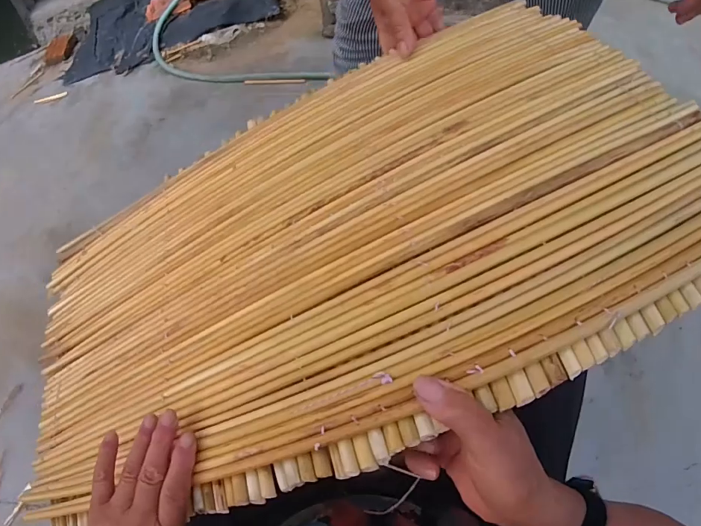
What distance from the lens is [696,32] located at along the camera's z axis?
135.0 cm

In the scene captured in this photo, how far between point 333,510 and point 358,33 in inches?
26.76

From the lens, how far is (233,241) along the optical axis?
15.95 inches

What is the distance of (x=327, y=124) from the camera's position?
1.459 feet

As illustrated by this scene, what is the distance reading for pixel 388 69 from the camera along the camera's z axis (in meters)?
0.456

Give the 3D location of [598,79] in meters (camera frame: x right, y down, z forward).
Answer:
(0.211, -0.160, 0.329)

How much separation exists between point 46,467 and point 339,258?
1.198 feet

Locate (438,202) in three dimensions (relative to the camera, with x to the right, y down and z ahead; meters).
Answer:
(0.064, -0.045, 0.330)

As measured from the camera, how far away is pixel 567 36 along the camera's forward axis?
37.7 centimetres

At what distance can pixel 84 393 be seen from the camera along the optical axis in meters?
0.385

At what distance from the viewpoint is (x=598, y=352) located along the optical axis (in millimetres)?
231

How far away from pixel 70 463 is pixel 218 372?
0.195 meters

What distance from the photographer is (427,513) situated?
0.386m

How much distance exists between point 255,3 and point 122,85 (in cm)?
51.2

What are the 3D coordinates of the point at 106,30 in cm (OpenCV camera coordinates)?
(-89.2, -89.6, 138.4)

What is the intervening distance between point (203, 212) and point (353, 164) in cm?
16.8

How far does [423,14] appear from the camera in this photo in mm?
477
